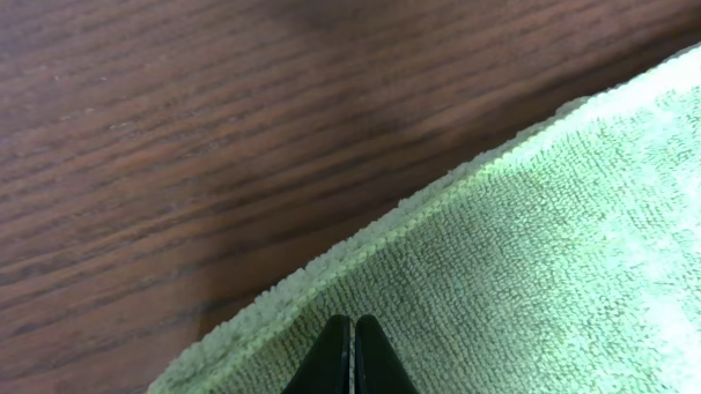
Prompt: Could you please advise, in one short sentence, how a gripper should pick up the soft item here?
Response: Pinch a fold of the fabric near its edge and lift it gently.

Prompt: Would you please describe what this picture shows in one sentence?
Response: A pale green, fuzzy cloth lies on a dark brown wood-grain surface, with dark gripper tips visible at the bottom edge.

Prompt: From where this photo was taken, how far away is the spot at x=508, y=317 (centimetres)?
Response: 10.2 cm

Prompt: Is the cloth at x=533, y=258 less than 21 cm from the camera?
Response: Yep

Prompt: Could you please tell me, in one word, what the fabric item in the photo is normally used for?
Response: Wiping

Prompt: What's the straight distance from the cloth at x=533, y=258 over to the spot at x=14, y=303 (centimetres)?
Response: 14.7 cm

